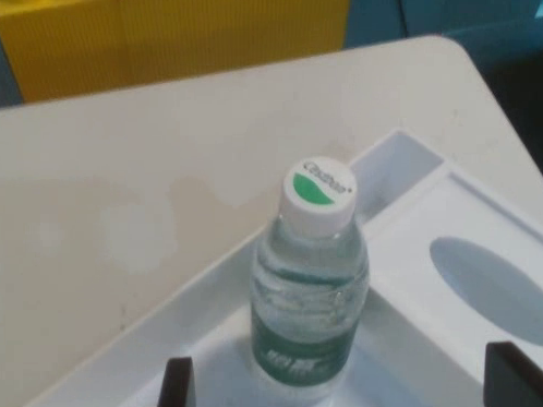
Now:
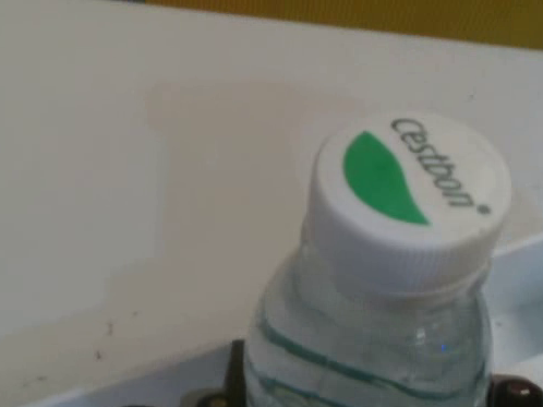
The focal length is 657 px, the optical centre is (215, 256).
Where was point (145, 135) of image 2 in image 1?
[89, 185]
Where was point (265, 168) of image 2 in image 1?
[178, 181]
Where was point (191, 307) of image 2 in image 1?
[166, 282]
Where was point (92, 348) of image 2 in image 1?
[112, 328]
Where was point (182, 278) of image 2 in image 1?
[153, 267]
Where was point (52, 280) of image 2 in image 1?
[68, 297]
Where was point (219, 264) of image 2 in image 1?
[173, 250]
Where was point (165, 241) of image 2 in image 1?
[132, 248]
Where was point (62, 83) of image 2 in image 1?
[15, 168]
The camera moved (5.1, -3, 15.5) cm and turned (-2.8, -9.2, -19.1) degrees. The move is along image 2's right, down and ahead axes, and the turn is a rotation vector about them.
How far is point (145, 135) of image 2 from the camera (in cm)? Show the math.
In image 1: (89, 185)
Lens distortion: small
Corrected for the turn = (89, 185) rotated by (2.8, 9.2, 19.1) degrees = (229, 134)
Parallax in x = 229 - 145 = 84 px
Pixels from centre = 229 - 215 = 14 px
Depth = (focal length * move right - pixels from centre * move ahead) / parallax = (657 * 5.1 - 14 * 15.5) / 84 = (3350.7 - 217) / 84 = 3133.7 / 84 = 37.3 cm
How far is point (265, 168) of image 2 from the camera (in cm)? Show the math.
In image 1: (178, 181)
Lens distortion: small
Corrected for the turn = (178, 181) rotated by (2.8, 9.2, 19.1) degrees = (314, 158)
Parallax in x = 314 - 265 = 49 px
Pixels from centre = 314 - 215 = 99 px
Depth = (focal length * move right - pixels from centre * move ahead) / parallax = (657 * 5.1 - 99 * 15.5) / 49 = (3350.7 - 1534.5) / 49 = 1816.2 / 49 = 37.1 cm
